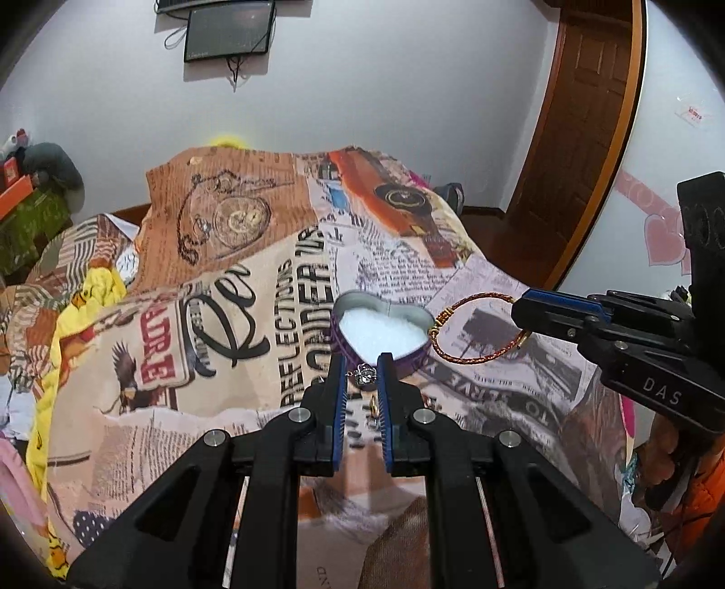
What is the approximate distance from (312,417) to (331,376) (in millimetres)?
25

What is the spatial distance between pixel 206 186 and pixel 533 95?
226.6 cm

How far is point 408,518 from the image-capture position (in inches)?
5.03

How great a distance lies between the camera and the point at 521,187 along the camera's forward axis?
6.021 ft

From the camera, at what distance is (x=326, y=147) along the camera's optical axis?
135.5 centimetres

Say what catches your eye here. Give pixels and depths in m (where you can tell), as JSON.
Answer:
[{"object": "wooden door", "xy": [584, 126]}, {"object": "small silver pendant", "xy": [364, 375]}, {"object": "bedspread", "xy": [254, 316], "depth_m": 0.299}, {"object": "bracelet", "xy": [470, 316]}, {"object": "heart-shaped purple tin", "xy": [409, 360], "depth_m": 0.232}]

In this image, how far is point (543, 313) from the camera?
125 mm

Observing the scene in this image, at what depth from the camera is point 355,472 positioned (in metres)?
0.157

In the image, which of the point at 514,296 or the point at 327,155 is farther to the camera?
the point at 327,155

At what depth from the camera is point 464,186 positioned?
1.868m

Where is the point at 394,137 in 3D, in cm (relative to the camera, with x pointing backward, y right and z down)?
(-144.0, 18.3, -89.6)

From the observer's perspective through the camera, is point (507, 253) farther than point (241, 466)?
Yes

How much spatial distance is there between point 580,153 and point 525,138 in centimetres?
51.8

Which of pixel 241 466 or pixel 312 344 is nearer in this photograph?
pixel 241 466

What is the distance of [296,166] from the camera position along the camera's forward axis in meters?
0.733

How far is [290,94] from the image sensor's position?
1077 mm

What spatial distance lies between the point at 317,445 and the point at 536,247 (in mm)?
2204

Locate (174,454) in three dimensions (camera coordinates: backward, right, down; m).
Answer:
(-0.147, -0.143, 0.122)
